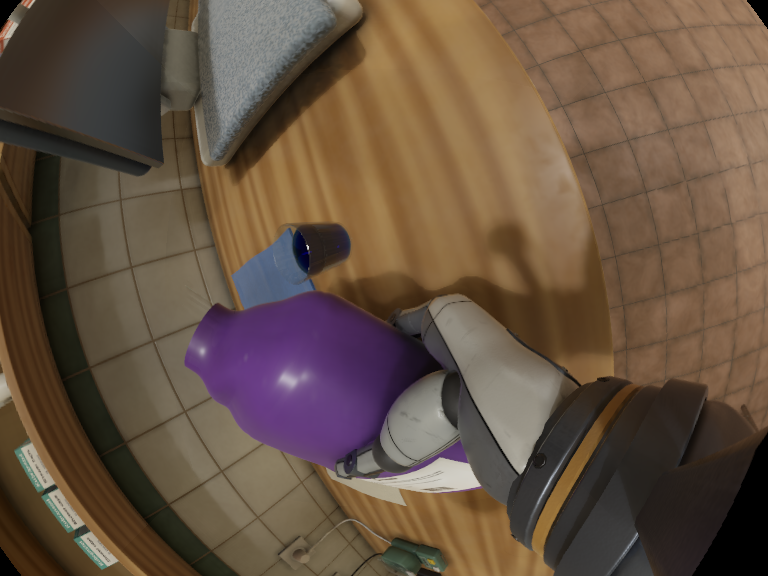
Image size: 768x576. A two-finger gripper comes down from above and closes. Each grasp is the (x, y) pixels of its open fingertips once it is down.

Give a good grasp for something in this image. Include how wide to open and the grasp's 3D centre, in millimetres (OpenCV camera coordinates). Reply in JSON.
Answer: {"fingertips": [[319, 212], [334, 278]], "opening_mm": 78, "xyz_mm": [-66, -49, 313]}

